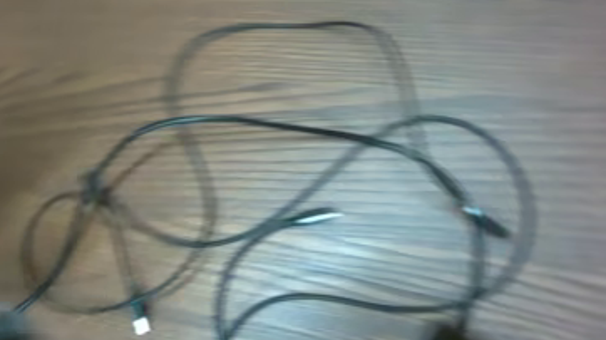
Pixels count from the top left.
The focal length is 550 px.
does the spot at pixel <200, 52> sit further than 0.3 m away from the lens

Yes.

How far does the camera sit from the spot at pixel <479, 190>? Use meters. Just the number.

0.418

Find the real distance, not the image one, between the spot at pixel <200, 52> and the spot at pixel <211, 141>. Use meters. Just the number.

0.081

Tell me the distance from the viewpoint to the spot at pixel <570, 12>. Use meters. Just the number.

0.434

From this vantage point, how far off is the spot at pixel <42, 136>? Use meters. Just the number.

0.465

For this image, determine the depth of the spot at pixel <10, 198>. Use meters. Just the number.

0.459

